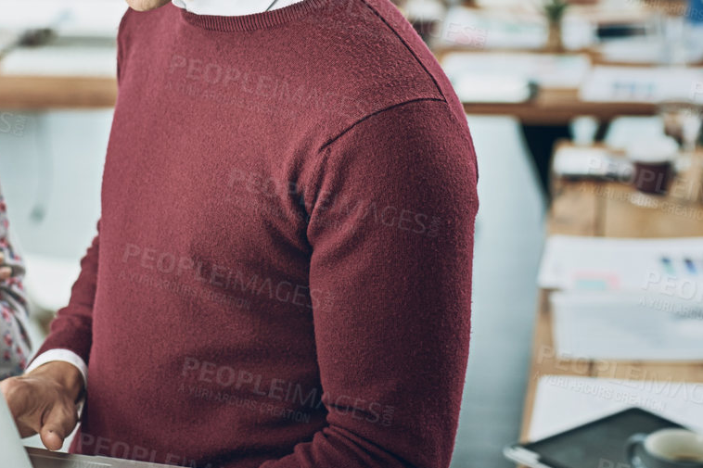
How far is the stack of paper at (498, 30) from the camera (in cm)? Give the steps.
Edge pixels: (439, 26), (547, 30)
Actual span ≈ 30.6 cm
Apparent span = sqrt((547 - 439)^2 + (30 - 26)^2) = 108 px
Focal length ≈ 1380 px
Distance = focal length * actual span / apparent span = 1380 * 30.6 / 108 = 391.0 cm
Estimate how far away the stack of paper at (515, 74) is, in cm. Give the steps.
Edge pixels: (443, 68), (590, 68)
Actual span ≈ 37.9 cm
Apparent span = 590 - 443 = 147 px
Distance = focal length * actual span / apparent span = 1380 * 37.9 / 147 = 355.8 cm
